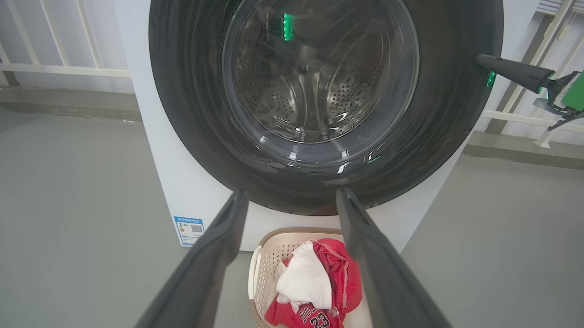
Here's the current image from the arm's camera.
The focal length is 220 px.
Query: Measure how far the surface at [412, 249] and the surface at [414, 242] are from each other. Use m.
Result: The distance is about 0.038 m.
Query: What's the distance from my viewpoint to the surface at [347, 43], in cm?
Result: Maybe 36.6 cm.
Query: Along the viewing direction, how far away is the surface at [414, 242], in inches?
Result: 29.3 in.
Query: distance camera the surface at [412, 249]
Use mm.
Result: Looks like 718 mm.
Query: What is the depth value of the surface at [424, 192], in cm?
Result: Approximately 46.5 cm.
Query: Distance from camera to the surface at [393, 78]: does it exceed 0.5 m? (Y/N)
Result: N
